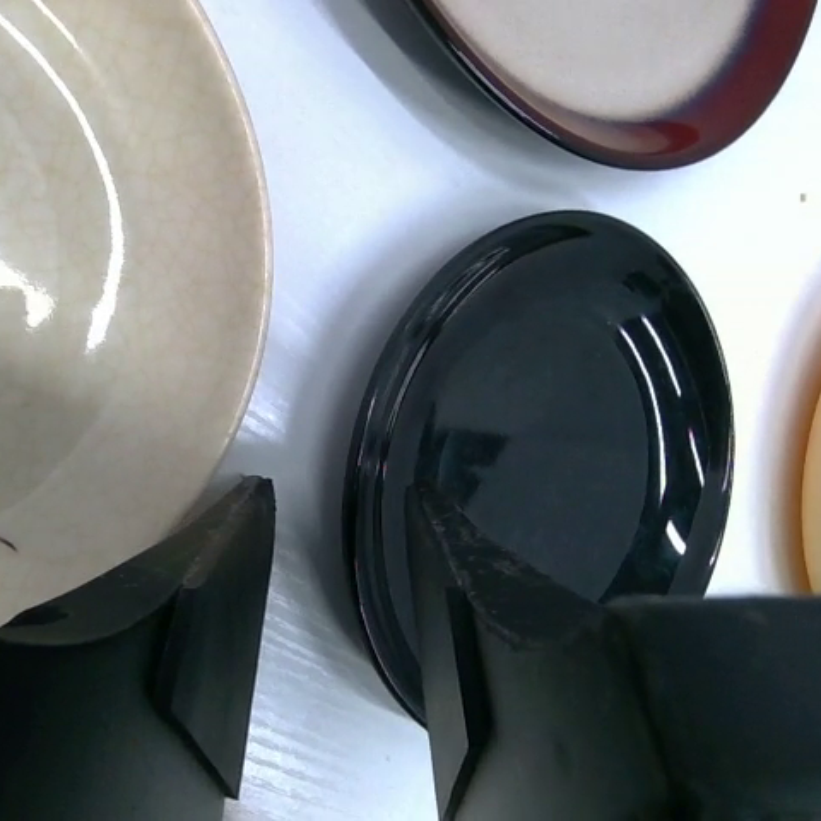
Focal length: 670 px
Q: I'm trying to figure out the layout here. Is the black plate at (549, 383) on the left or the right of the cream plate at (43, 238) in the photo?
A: Right
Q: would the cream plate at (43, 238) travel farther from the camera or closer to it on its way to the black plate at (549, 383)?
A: Farther
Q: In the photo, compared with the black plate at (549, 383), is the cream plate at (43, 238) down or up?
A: Up
